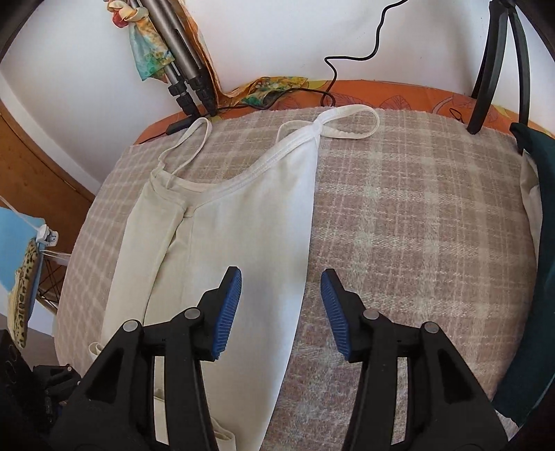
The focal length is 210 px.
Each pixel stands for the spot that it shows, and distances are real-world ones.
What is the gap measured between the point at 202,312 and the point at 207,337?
0.012 m

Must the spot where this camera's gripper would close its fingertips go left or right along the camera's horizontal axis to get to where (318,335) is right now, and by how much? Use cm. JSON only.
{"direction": "right", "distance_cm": 2.1}

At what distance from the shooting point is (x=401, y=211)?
127 millimetres

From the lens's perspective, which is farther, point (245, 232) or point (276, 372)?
point (245, 232)

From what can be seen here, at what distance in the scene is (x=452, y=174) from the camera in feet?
0.404

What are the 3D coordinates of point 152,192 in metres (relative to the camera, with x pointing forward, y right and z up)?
(0.220, -0.150, 0.030)

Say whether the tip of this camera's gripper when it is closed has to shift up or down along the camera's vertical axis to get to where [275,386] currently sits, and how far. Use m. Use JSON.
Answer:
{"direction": "down", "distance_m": 0.062}

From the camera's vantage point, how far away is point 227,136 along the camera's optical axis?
0.237 metres

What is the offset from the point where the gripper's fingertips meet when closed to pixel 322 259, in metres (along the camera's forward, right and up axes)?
(0.001, 0.026, 0.011)

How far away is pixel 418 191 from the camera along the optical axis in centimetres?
12.9

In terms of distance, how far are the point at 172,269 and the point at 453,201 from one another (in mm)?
229

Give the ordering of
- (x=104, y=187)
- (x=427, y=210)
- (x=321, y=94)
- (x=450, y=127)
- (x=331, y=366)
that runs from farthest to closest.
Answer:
(x=104, y=187)
(x=321, y=94)
(x=450, y=127)
(x=427, y=210)
(x=331, y=366)

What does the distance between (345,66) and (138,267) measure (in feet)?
1.108

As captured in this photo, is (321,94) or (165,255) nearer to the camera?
(165,255)

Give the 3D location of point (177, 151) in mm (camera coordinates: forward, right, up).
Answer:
(273, -147, 97)

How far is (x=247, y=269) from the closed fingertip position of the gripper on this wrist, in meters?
0.021

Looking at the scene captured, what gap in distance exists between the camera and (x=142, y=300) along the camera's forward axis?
0.156 meters

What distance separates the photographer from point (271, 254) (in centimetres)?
12.7

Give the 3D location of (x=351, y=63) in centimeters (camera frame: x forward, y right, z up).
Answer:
(21.1, 9.4, 20.0)

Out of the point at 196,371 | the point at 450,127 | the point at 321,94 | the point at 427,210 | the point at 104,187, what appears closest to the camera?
the point at 196,371

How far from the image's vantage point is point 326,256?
13.0cm

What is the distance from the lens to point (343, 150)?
16.8cm

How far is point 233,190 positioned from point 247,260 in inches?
2.17

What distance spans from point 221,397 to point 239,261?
96mm

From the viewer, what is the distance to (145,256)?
17.6 centimetres

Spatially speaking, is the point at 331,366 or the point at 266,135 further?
the point at 266,135

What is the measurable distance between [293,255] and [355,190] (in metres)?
0.066
